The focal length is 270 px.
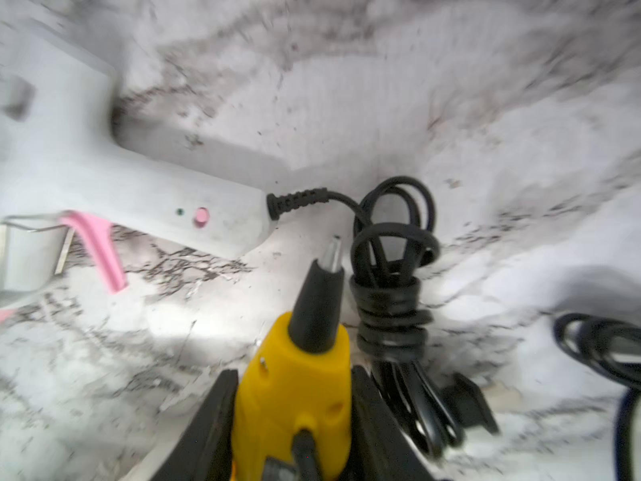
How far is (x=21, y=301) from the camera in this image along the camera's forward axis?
0.121 meters

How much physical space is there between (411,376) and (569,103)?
0.419ft

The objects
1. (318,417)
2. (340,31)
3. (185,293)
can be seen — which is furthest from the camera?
(185,293)

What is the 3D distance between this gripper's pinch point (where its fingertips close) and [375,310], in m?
0.044

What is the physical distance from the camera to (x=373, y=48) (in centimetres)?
12.5

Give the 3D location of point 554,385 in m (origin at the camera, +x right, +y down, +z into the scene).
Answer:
(0.112, 0.065, 0.146)

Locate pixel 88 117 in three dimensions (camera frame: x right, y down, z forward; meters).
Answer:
(-0.105, -0.051, 0.108)

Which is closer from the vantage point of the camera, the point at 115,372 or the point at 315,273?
the point at 315,273

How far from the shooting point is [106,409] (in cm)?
16.3

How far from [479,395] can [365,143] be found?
0.396ft

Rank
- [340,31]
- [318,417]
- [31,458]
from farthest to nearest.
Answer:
[31,458] → [340,31] → [318,417]

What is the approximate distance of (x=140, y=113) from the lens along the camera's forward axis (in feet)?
0.434

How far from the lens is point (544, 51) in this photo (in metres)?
0.123

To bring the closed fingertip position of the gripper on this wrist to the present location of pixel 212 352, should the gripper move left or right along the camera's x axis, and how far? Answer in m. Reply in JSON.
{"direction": "left", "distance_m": 0.053}

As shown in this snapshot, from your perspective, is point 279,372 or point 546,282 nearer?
point 279,372

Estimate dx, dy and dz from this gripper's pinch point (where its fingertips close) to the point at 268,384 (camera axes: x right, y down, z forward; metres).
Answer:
(-0.003, -0.013, -0.026)

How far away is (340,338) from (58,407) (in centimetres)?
21.7

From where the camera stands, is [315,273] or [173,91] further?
[173,91]

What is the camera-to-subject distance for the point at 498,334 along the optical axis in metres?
0.143

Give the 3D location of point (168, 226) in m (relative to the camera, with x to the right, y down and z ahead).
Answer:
(-0.069, -0.006, 0.113)

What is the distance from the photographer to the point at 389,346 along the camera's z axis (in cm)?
11.7

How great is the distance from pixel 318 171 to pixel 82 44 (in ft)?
0.467

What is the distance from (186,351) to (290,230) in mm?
94

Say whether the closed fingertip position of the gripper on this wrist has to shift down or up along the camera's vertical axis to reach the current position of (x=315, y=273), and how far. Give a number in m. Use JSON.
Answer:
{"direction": "up", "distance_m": 0.040}

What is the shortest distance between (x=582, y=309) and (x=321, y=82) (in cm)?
15.6

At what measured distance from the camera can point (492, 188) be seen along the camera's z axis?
5.22 inches

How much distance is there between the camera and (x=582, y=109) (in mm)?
126
